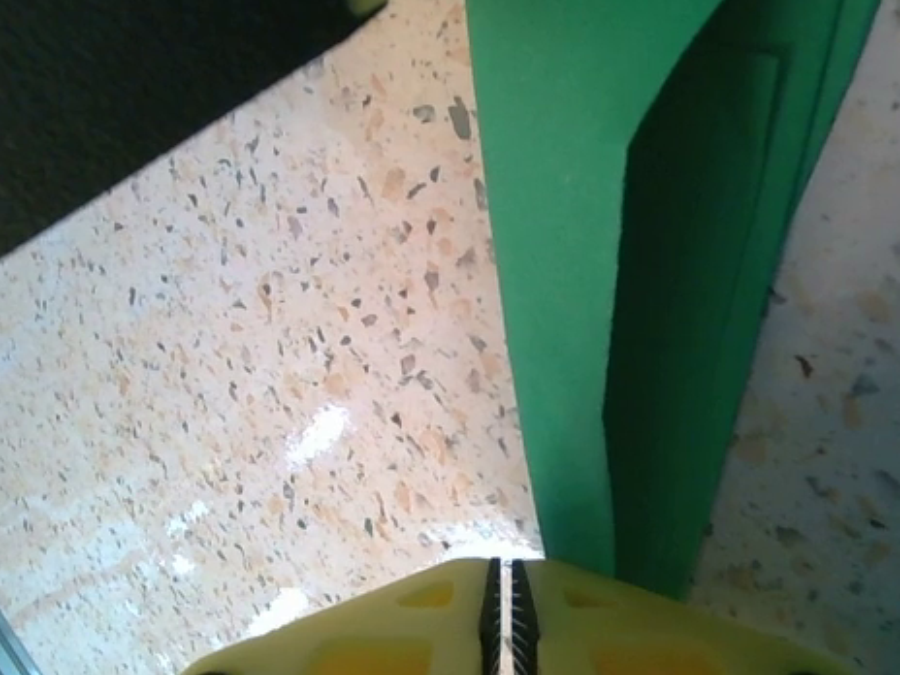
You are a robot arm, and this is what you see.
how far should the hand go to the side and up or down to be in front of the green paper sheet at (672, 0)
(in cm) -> Translate 1.5 cm to the right and 6.7 cm up.
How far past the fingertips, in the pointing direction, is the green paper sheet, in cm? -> 0.7 cm along the approach axis.
